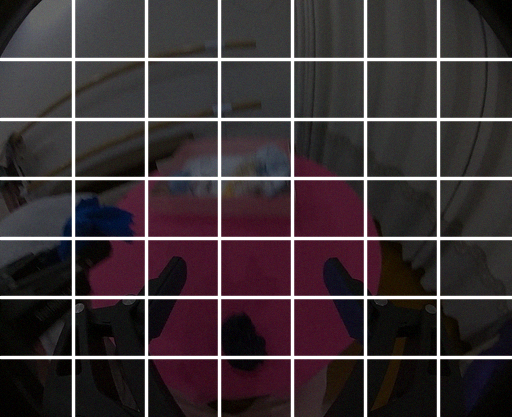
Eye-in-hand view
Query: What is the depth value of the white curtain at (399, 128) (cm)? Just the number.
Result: 72.7
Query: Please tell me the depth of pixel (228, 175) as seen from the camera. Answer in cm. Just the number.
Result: 40.6
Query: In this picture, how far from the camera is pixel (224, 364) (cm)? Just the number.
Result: 16.6
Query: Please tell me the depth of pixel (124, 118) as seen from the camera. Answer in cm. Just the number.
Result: 104.1
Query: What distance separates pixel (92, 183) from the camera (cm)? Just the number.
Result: 107.4
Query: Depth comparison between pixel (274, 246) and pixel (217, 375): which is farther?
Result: pixel (274, 246)
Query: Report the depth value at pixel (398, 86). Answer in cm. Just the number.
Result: 60.6
